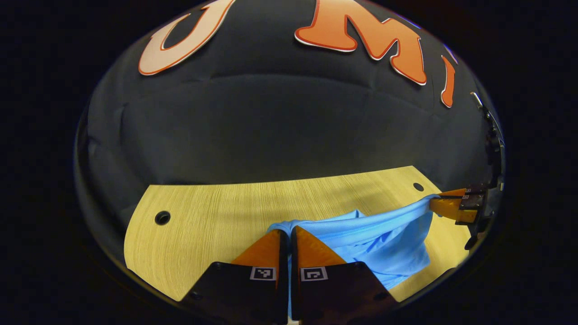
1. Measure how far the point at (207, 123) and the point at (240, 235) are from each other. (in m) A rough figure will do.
0.28m
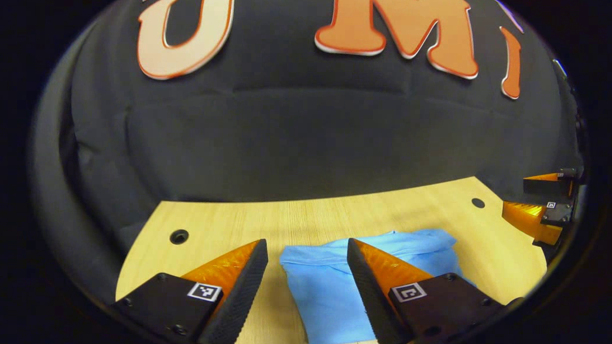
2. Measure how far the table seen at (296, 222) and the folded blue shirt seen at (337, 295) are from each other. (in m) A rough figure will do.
0.22m
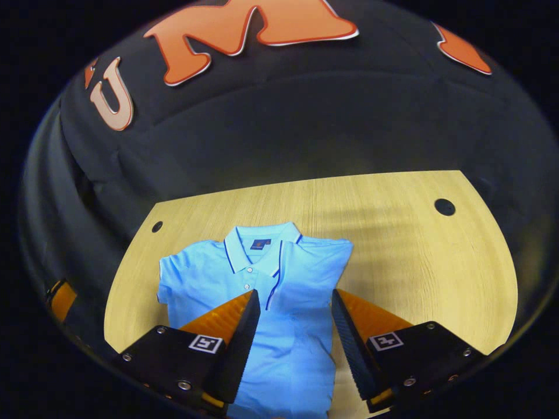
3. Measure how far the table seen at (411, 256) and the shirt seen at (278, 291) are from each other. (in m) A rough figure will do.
0.23m
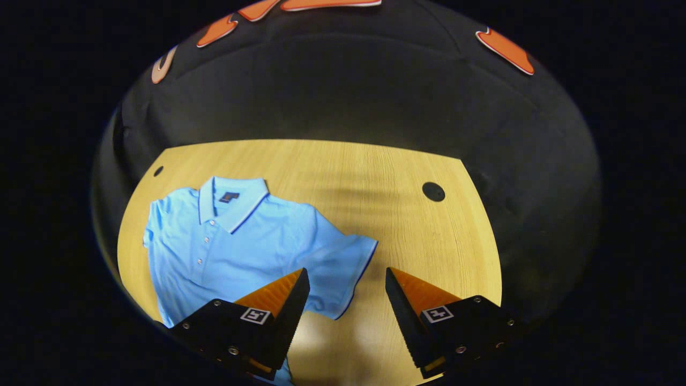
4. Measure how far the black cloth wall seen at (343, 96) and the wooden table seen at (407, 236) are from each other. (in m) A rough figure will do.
0.29m
